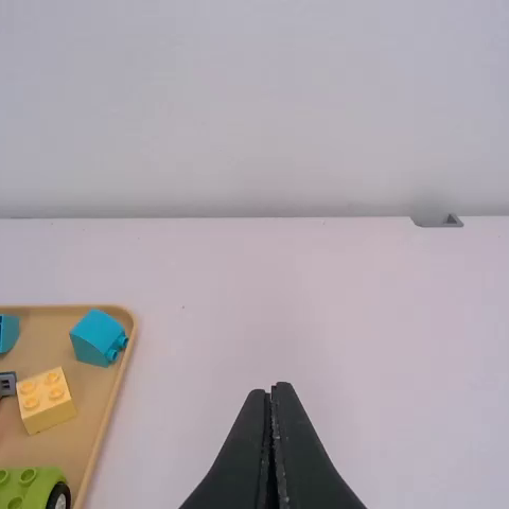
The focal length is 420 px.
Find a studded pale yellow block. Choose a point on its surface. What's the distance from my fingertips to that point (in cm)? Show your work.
Where the fingertips would meet: at (272, 408), depth: about 9.5 cm
Studded pale yellow block: at (45, 398), depth: about 29.1 cm
Ahead = object depth - fingertip depth = 29.1 - 9.5 = 19.6 cm
Right of the fingertips: about -16.0 cm
Down from the fingertips: about 6.5 cm
Straight-line distance = sqrt(ahead^2 + right^2 + down^2) = sqrt(19.6^2 + (-16.0)^2 + 6.5^2) = 26.1 cm
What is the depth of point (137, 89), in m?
0.498
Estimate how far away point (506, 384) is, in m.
0.330
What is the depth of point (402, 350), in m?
0.361
